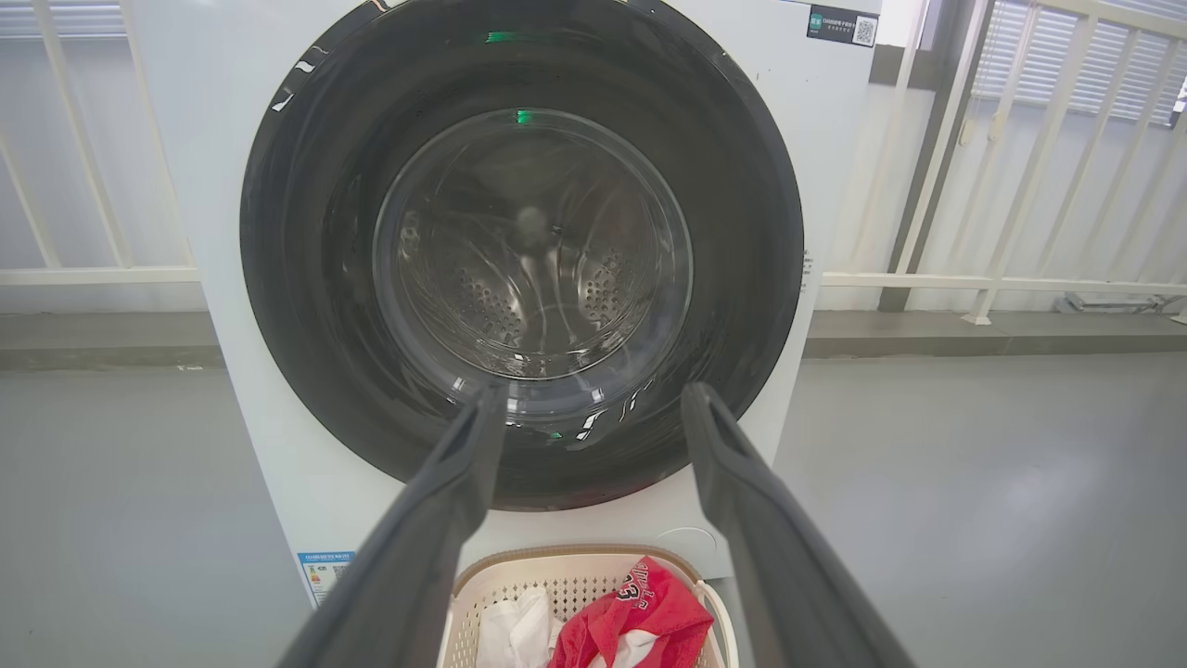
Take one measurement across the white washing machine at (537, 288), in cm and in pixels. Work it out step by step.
Actual span ≈ 67.4 cm
Endpoints: (204, 288), (816, 288)
Apparent span = 816 - 204 = 612 px
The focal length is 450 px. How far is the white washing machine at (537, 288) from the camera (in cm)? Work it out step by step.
Distance from the camera = focal length · actual span / apparent span = 450 · 67.4 / 612 = 49.6 cm
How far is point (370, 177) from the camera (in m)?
0.429
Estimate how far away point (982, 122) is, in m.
1.405
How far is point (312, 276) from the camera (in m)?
0.448
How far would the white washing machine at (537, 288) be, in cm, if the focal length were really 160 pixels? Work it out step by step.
Distance from the camera = focal length · actual span / apparent span = 160 · 67.4 / 612 = 17.6 cm
